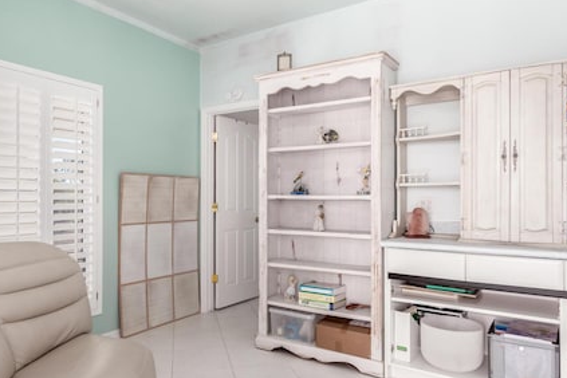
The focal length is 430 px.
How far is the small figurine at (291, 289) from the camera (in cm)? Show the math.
Edges: (294, 274), (290, 299)
True size ≈ 21.1 cm
Size in pixels = √((294 − 290)² + (299 − 274)²) = 25 px
Distance from the camera = focal length × true size ÷ size in pixels = 430 × 21.1 ÷ 25 = 362.9 cm
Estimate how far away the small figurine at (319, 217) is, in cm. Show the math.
Edges: (320, 204), (319, 231)
True size ≈ 22.4 cm
Size in pixels = √((320 − 319)² + (231 − 204)²) = 27 px
Distance from the camera = focal length × true size ÷ size in pixels = 430 × 22.4 ÷ 27 = 356.7 cm
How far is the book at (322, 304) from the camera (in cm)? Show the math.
Edges: (299, 304), (345, 305)
True size ≈ 35.1 cm
Size in pixels = √((345 − 299)² + (305 − 304)²) = 46 px
Distance from the camera = focal length × true size ÷ size in pixels = 430 × 35.1 ÷ 46 = 328.1 cm
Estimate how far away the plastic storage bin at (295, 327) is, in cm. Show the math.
Edges: (269, 320), (315, 329)
True size ≈ 36.8 cm
Size in pixels = √((315 − 269)² + (329 − 320)²) = 47 px
Distance from the camera = focal length × true size ÷ size in pixels = 430 × 36.8 ÷ 47 = 336.7 cm
